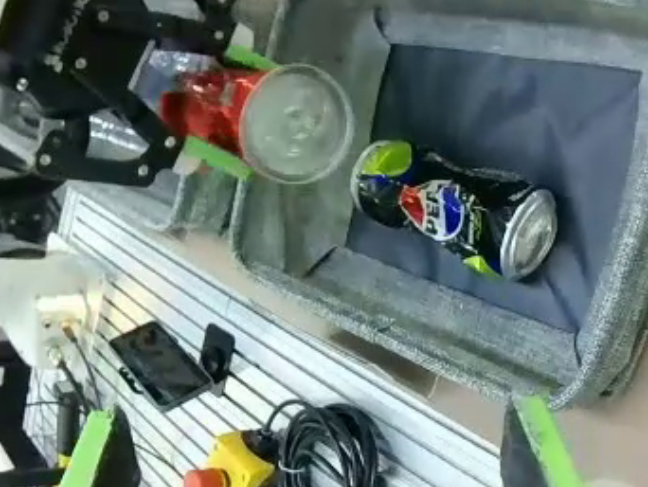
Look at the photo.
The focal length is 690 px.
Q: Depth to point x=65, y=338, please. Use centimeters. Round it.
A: 110cm
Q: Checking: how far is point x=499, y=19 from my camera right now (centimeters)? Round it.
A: 44cm
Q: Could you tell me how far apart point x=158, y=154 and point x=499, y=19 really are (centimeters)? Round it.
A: 25cm
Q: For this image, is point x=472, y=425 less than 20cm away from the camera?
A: no
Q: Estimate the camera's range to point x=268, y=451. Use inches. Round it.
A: 30in
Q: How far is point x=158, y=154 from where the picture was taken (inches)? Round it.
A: 13in
